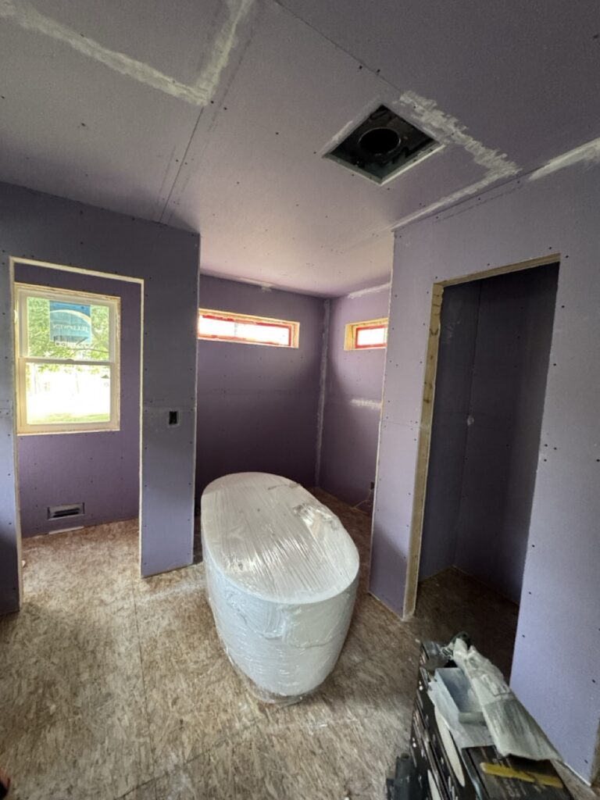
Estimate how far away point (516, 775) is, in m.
0.797
